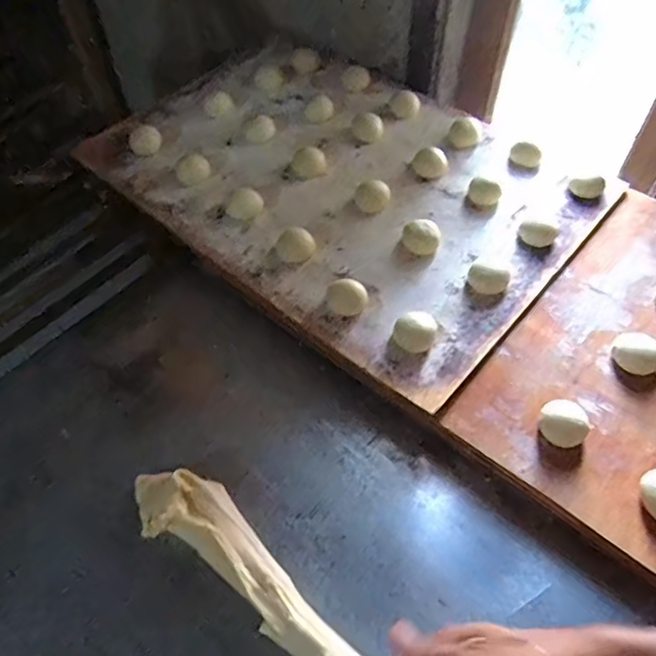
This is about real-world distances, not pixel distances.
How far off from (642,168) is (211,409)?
2.184 ft

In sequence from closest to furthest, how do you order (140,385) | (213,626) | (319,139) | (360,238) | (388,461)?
(213,626), (388,461), (140,385), (360,238), (319,139)

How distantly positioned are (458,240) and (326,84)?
36.7cm

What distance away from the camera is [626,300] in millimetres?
613

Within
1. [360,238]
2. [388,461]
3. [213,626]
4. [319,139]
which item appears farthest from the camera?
[319,139]

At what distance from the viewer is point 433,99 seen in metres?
0.859

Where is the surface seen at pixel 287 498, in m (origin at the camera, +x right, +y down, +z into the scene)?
(-0.037, 0.158, 0.523)

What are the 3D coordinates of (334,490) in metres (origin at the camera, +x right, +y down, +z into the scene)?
(0.006, 0.150, 0.521)

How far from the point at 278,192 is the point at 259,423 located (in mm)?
304

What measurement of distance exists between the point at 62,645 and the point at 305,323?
1.161 feet

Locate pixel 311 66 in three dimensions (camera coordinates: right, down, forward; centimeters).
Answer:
(-2.6, -41.3, 89.2)

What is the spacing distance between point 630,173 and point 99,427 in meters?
0.770

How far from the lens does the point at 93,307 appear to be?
2.176 ft

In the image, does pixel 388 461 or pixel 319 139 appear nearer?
pixel 388 461

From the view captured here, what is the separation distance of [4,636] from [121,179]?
0.526m

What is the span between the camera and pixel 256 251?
2.169ft

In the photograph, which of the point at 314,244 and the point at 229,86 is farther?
the point at 229,86

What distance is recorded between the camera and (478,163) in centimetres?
78.7

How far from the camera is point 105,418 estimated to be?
1.877 ft

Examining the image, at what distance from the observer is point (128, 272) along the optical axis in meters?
0.688

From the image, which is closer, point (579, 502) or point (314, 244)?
point (579, 502)

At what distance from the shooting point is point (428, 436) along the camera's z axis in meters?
0.553

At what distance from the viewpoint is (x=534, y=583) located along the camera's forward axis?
47.0 cm
